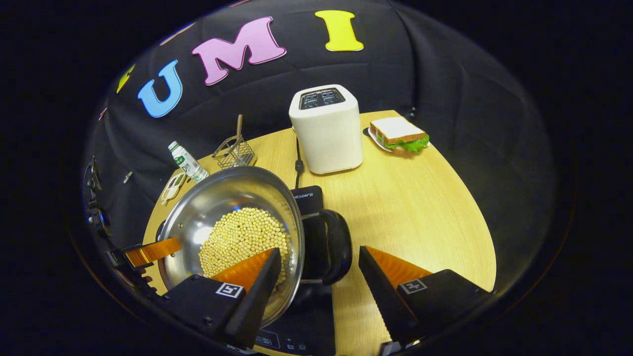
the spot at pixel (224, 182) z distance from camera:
9 in.
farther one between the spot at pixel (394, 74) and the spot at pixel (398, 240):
The spot at pixel (394, 74).
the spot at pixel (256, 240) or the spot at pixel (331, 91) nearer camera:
The spot at pixel (256, 240).
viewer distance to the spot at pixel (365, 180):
12 in.
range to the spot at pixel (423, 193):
9 in.
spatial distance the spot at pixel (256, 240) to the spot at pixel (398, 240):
8 in.
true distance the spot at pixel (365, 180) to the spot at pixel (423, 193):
5 in.
